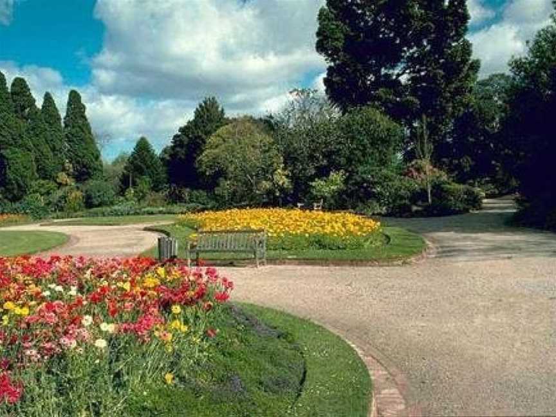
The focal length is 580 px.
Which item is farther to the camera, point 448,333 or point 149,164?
point 149,164

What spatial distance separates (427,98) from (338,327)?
35.1 metres

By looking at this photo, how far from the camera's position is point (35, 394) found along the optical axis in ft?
14.5

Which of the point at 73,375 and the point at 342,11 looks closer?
the point at 73,375

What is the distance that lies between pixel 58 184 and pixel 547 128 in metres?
42.8

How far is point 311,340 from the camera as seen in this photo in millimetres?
7188

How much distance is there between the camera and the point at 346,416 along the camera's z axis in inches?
193

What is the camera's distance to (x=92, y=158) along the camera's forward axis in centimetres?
5506

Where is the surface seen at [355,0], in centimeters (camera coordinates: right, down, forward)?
(560, -1498, 4222)

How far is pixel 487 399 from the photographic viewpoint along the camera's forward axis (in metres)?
5.34

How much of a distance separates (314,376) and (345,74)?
37315 millimetres

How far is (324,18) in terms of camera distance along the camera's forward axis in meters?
41.2

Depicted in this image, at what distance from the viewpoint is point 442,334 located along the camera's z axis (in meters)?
7.52

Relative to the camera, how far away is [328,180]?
31.7 meters

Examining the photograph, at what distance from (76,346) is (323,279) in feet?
24.3

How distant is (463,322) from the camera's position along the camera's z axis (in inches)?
317

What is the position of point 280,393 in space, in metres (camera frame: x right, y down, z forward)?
(0.02, 1.70, 5.37)

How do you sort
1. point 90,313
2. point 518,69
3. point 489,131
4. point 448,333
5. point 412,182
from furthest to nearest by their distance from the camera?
point 489,131 > point 412,182 > point 518,69 > point 448,333 > point 90,313

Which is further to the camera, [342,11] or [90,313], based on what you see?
[342,11]

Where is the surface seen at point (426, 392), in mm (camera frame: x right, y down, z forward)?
(1431, 1771, 5617)

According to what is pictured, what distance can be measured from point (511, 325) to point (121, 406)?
5.38 meters

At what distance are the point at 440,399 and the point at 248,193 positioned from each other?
30.8 m

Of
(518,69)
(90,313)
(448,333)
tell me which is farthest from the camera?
(518,69)
